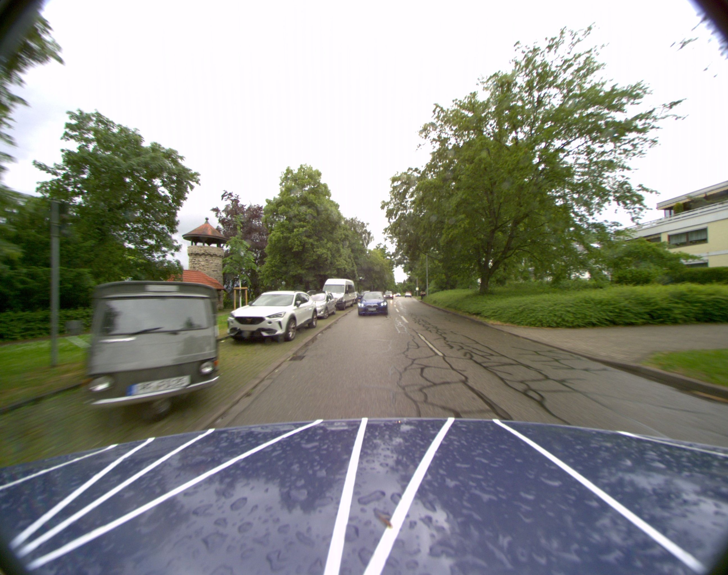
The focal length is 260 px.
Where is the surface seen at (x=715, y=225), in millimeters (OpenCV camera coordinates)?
(28312, -5283, 20657)

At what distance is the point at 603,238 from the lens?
12.1 m

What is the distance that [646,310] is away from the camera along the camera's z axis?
31.0ft

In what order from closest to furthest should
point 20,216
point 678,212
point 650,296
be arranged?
point 20,216 → point 650,296 → point 678,212

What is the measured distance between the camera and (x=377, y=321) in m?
13.8

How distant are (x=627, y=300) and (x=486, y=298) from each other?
21.7 feet

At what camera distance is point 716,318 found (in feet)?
30.9

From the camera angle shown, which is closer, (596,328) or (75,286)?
(596,328)

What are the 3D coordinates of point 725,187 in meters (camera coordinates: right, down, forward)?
(30.15, -8.63, 21.43)

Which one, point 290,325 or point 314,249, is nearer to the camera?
point 290,325

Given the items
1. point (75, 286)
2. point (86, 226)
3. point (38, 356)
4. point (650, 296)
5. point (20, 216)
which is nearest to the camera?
point (20, 216)

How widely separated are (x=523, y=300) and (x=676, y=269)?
366 inches

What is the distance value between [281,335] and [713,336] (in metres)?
13.0

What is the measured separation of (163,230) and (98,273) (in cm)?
595

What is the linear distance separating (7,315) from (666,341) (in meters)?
27.6

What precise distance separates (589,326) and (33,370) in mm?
15726

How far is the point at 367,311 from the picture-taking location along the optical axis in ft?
53.5

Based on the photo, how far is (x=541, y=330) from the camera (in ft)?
32.7

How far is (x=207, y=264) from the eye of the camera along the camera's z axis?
2818 cm

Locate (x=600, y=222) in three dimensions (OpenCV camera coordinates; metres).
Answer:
(12.73, -3.67, 13.85)

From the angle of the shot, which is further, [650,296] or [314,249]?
[314,249]

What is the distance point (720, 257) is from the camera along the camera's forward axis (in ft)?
66.8

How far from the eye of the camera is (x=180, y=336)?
13.0 feet
